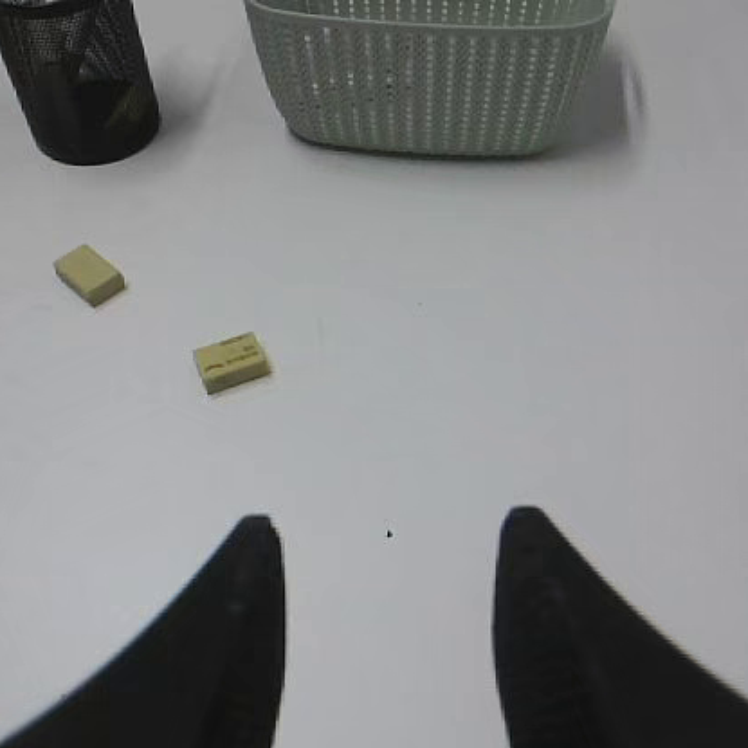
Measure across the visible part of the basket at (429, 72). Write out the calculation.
True size ~ 17.7 cm
Edge pixels: (265, 79), (584, 79)
Size in the image = 584 - 265 = 319 px
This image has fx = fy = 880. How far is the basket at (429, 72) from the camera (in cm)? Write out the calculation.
Distance = focal length * true size / size in the image = 880 * 17.7 / 319 = 48.8 cm
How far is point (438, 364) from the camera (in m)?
0.430
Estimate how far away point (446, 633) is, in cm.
34.8
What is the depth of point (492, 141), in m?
0.512
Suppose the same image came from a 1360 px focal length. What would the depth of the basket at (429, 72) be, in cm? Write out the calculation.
Distance = focal length * true size / size in the image = 1360 * 17.7 / 319 = 75.5 cm
